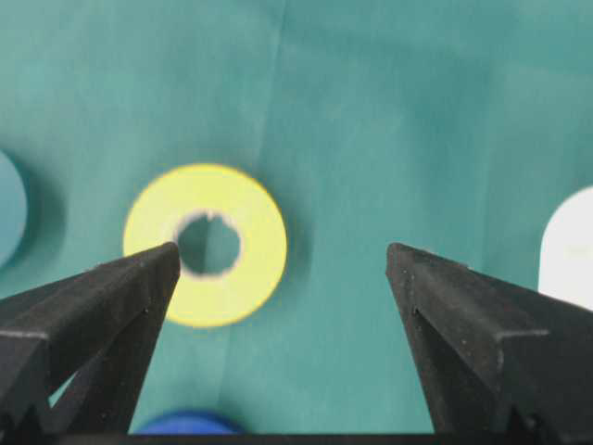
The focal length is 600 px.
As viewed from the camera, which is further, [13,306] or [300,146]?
[300,146]

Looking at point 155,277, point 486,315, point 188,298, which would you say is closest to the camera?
point 486,315

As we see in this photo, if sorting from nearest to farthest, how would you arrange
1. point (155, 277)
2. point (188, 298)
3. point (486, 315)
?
point (486, 315) → point (155, 277) → point (188, 298)

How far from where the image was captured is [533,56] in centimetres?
29.3

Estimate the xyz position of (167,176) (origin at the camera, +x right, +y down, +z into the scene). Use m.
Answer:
(-0.057, -0.024, 0.270)

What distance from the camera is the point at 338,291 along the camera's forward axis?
290 millimetres

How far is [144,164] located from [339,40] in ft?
0.36

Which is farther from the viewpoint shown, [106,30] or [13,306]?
[106,30]

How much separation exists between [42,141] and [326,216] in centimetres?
13.9

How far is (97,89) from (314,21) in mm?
108

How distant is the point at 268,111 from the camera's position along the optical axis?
287 millimetres

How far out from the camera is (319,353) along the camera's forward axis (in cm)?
29.1

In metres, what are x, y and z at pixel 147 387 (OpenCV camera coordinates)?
(-0.070, 0.075, 0.287)

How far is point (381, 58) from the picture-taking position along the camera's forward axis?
0.29 meters

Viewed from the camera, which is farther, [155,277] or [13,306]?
[155,277]

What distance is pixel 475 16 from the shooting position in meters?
0.29

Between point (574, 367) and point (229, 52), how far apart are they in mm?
241

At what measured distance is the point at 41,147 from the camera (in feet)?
0.93

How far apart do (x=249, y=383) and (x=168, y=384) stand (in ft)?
0.13

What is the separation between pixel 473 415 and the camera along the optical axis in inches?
4.54

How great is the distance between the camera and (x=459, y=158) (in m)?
0.29

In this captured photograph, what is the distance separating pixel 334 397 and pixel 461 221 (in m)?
0.11

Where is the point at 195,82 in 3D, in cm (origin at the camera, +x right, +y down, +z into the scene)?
(-4.7, -7.0, 28.5)
